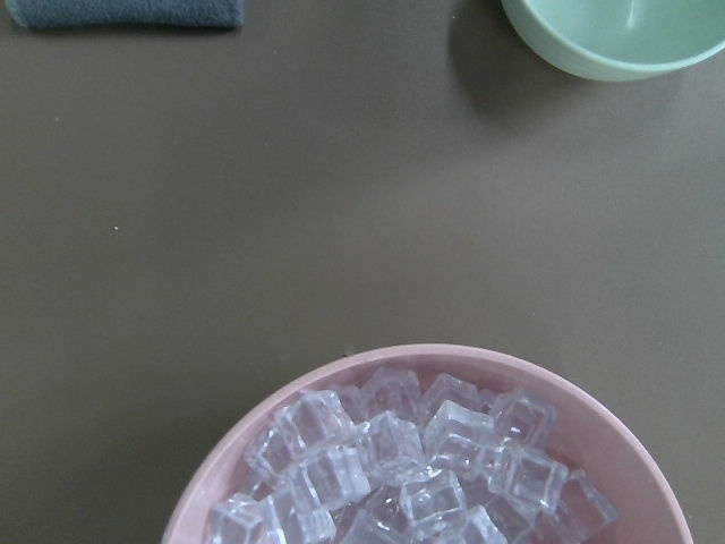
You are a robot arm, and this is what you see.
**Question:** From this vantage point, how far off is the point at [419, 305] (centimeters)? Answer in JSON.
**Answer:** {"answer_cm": 28.9}

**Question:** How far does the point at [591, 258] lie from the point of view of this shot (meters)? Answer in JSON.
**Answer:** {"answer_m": 0.295}

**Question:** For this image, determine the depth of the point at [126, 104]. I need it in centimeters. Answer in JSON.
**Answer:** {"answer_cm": 28.8}

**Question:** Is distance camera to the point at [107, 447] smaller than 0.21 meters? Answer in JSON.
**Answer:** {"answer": false}

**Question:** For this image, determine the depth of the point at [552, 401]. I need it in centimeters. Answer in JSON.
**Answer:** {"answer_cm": 21.3}

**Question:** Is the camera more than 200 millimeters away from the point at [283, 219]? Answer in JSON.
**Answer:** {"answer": true}

